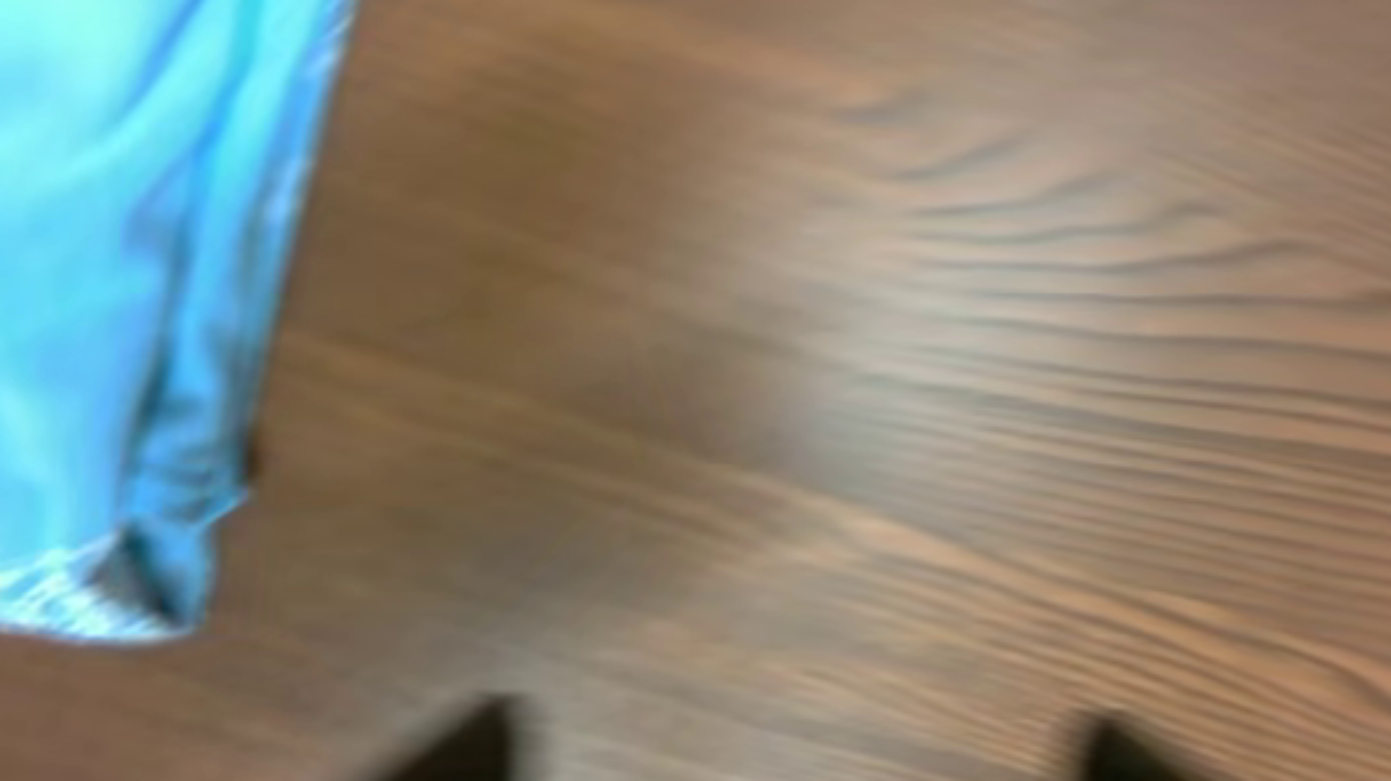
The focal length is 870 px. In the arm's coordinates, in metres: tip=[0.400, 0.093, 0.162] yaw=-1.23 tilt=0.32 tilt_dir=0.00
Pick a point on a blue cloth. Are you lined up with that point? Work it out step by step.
Blue cloth: pixel (142, 59)
Where the gripper would land: (739, 458)
Offset right in the image ≈ -0.142 m
Offset up in the image ≈ 0.102 m
Image right, in the arm's axes = (cos(yaw), sin(yaw)) = (cos(-1.23), sin(-1.23)) = (0.334, -0.942)
Image up, in the arm's axes = (-sin(yaw), cos(yaw)) = (0.942, 0.334)
Move = offset right × image right + offset up × image up = -0.142 × (0.334, -0.942) + 0.102 × (0.942, 0.334) = (0.049, 0.168) m
Goal = tip + move = (0.400, 0.093) + (0.049, 0.168) = (0.449, 0.261) m
Length of the move = √(0.049² + 0.168²) = 0.175 m
Lined up (within 0.02 m)? 0.175 ≥ 0.02, so no
